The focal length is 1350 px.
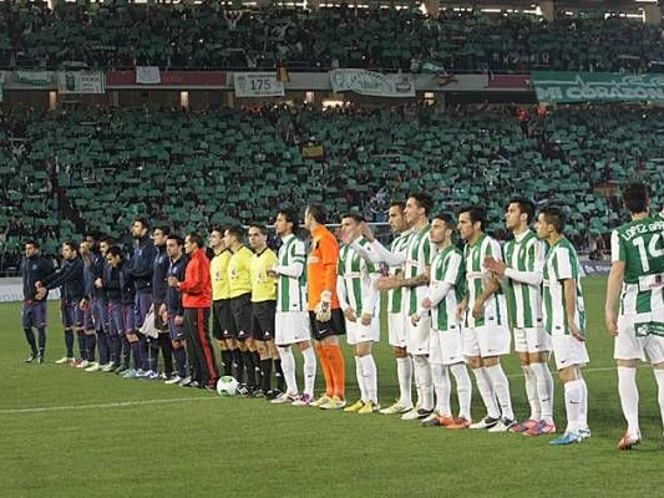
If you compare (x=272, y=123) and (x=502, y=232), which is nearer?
(x=502, y=232)

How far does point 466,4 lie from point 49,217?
26.2m

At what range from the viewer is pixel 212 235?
1960cm

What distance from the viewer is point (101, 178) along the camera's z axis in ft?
155

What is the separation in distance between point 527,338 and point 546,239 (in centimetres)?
102

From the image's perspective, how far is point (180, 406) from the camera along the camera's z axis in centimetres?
1718

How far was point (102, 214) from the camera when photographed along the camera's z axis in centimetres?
4521

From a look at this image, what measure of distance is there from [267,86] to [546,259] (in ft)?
126

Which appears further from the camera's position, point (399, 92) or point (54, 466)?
point (399, 92)

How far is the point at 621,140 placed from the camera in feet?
194

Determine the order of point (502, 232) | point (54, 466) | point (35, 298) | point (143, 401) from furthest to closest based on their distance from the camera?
point (502, 232), point (35, 298), point (143, 401), point (54, 466)

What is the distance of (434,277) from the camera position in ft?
48.5

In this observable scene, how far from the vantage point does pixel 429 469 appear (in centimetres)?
1162

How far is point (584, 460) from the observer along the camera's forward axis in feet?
39.1

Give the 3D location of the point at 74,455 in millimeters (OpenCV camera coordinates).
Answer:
(-2482, 1985, 13043)

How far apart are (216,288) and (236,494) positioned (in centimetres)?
860

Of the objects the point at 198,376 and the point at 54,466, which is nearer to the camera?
the point at 54,466

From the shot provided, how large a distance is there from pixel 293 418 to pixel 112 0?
3976 centimetres

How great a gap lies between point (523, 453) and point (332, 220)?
115 ft

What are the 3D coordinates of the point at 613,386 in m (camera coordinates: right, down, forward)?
(3.79, 1.85, 18.18)

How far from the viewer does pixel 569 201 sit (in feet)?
174

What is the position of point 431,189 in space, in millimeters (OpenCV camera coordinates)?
(3810, -2262, 51650)

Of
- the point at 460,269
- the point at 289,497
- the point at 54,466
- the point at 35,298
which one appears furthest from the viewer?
the point at 35,298
